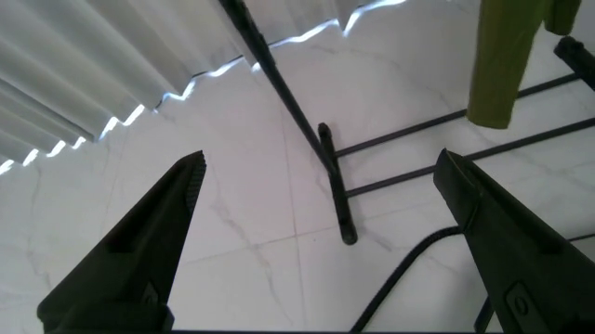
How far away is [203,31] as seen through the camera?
3.930 feet

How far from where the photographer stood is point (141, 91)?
1356mm

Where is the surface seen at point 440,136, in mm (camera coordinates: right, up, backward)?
(409, 90, -851)

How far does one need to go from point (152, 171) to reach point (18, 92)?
26.23 inches

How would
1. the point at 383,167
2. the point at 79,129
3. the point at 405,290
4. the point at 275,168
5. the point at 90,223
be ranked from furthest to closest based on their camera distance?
the point at 79,129 > the point at 90,223 > the point at 275,168 > the point at 383,167 > the point at 405,290

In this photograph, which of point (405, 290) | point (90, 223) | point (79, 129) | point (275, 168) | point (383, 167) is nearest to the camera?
point (405, 290)

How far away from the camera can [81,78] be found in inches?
49.85

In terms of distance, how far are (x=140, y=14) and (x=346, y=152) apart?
36.82 inches

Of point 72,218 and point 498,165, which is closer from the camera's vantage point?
point 498,165

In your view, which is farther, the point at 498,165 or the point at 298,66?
the point at 298,66

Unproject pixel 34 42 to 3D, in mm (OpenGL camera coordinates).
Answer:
(-969, 473, -1114)

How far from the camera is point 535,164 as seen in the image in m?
0.728

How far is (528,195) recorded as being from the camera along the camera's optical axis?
702mm

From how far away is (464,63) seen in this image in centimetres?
94.4

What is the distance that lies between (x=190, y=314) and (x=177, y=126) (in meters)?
0.783

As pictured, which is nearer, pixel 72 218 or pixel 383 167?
pixel 383 167

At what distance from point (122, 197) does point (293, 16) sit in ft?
3.295

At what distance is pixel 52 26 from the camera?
106.8 cm

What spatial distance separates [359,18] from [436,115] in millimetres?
586

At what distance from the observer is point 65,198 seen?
1.346 meters

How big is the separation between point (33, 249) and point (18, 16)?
901 mm

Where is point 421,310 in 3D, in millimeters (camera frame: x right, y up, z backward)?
(281, -316, -669)

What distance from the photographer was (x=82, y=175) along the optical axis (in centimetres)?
138.5
